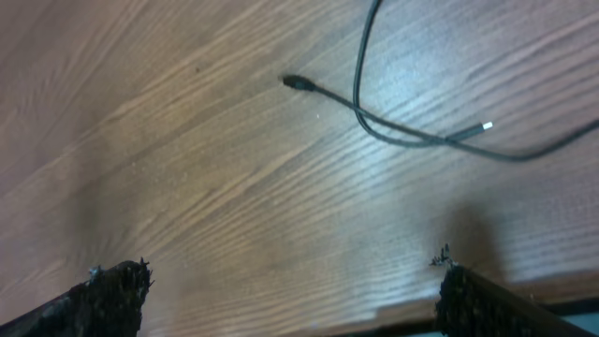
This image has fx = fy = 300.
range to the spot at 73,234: 52 centimetres
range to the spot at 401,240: 29 centimetres
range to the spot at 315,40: 30 centimetres
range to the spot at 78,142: 48 centimetres
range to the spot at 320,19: 30 centimetres
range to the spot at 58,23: 47 centimetres
